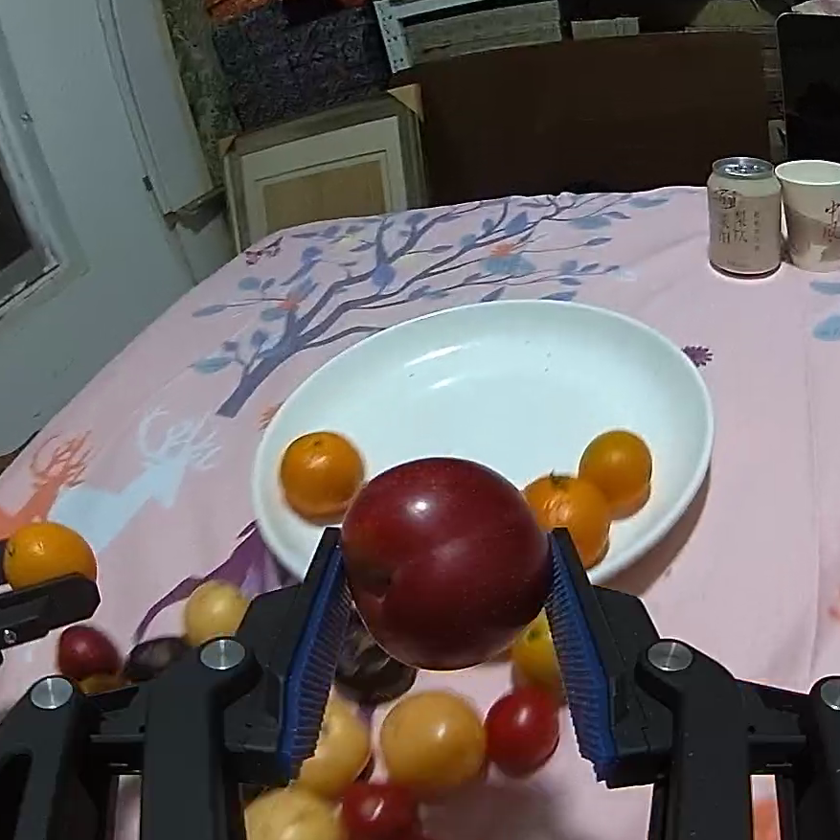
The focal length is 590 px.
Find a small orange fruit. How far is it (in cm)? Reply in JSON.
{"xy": [320, 466], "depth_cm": 30.3}
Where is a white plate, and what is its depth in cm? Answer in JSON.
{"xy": [511, 388], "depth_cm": 38.7}
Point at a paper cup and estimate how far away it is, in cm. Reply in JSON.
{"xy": [815, 190], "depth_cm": 38.3}
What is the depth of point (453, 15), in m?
1.240
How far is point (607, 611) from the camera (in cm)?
9.0
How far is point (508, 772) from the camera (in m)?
0.194
